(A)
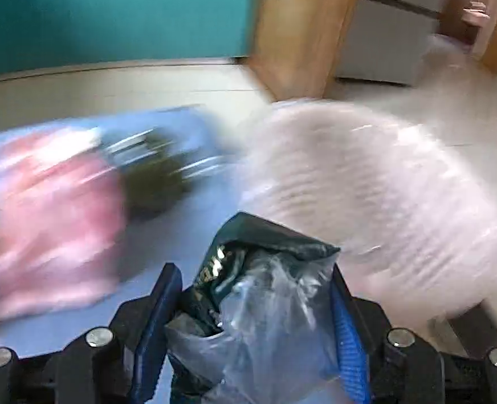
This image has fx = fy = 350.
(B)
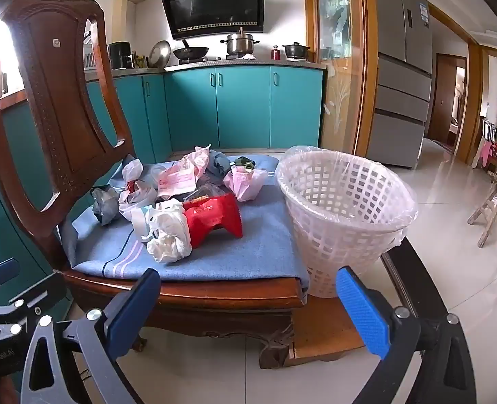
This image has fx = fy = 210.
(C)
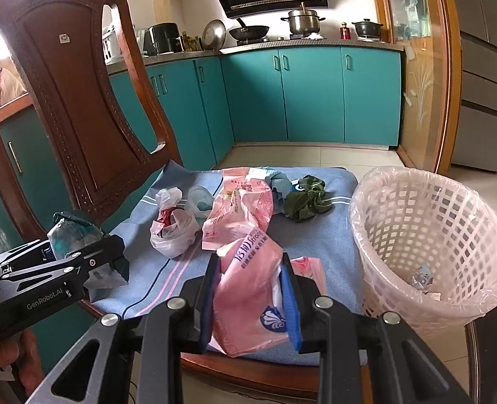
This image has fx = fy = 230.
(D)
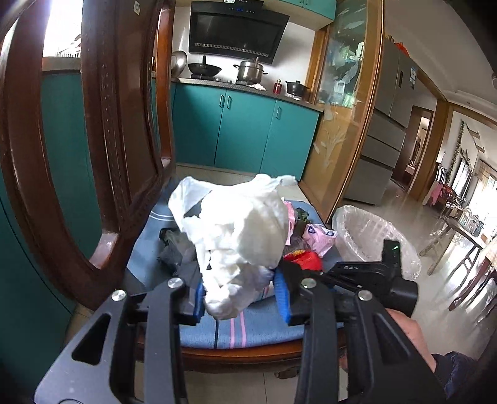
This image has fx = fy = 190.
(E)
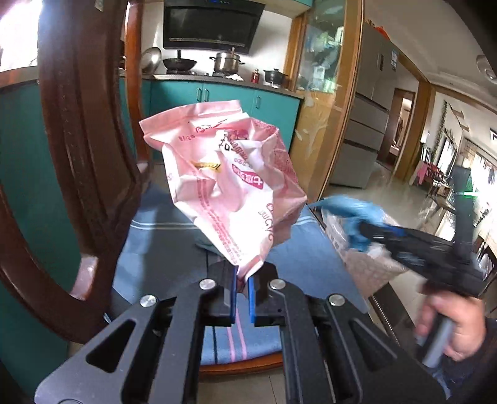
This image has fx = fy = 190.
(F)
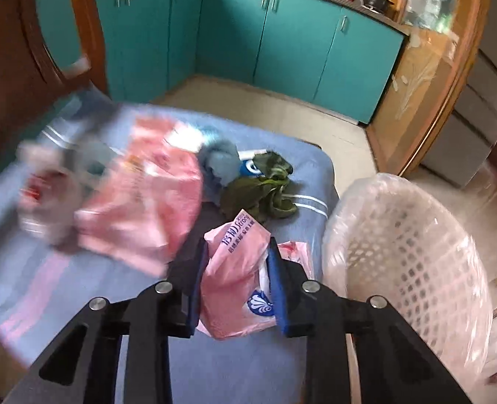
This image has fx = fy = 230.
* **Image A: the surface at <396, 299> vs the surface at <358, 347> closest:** The surface at <358, 347>.
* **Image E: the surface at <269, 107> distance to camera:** 1469 millimetres.
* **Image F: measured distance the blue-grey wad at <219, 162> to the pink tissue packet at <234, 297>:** 124 millimetres.
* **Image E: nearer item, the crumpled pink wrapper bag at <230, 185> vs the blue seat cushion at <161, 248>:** The crumpled pink wrapper bag.
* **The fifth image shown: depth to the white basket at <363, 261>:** 298 millimetres.
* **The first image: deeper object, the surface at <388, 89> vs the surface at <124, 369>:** The surface at <388, 89>.
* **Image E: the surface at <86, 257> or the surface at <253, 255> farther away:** The surface at <86, 257>.
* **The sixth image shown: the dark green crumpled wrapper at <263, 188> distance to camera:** 217 millimetres.
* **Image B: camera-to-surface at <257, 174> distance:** 352 millimetres.
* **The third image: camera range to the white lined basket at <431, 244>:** 342 millimetres.
